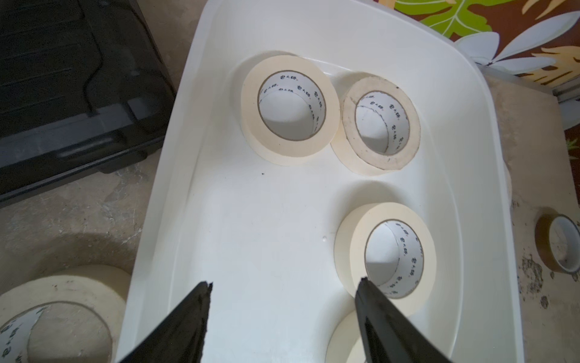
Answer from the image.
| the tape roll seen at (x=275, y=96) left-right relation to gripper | left |
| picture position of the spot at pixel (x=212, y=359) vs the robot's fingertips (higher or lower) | lower |
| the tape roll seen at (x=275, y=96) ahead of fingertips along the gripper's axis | 219 mm |
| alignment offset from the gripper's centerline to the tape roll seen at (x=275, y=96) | left by 16 mm, up by 57 mm |
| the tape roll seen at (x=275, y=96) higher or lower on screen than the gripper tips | higher |
